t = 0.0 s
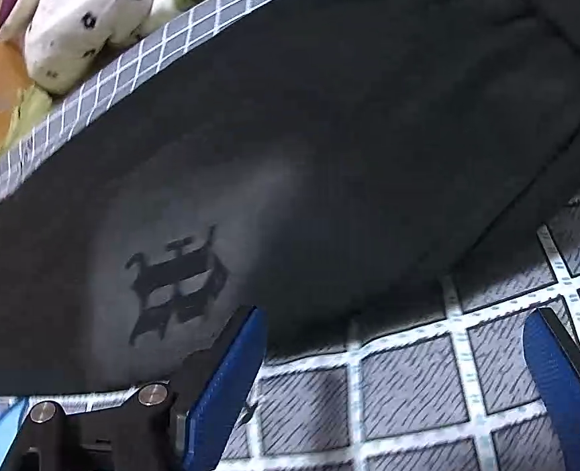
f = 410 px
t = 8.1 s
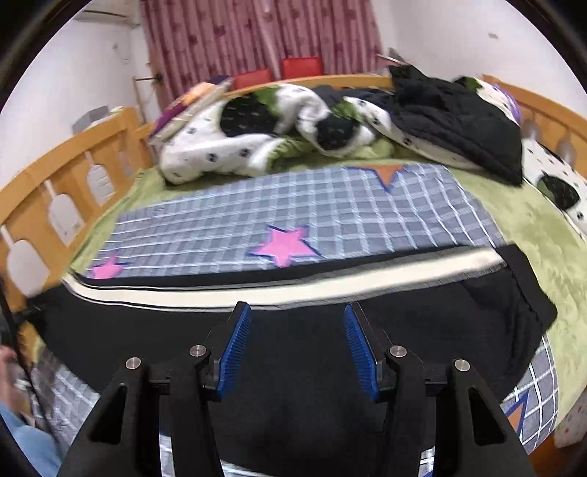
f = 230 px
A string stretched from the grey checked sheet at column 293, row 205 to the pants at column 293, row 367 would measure 13.3 inches.
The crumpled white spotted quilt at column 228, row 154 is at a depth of 22.0 inches.
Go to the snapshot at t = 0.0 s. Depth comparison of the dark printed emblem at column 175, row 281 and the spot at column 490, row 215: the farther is the dark printed emblem at column 175, row 281.
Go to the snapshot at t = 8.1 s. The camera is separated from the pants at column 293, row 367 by 8.6 inches.
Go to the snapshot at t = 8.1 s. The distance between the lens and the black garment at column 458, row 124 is 18.7 inches.
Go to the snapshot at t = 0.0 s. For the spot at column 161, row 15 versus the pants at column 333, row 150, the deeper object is the spot at column 161, row 15.
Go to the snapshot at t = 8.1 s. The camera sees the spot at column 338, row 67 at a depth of 68.0 inches.
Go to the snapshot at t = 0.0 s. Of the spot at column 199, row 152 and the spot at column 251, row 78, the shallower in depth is the spot at column 199, row 152.
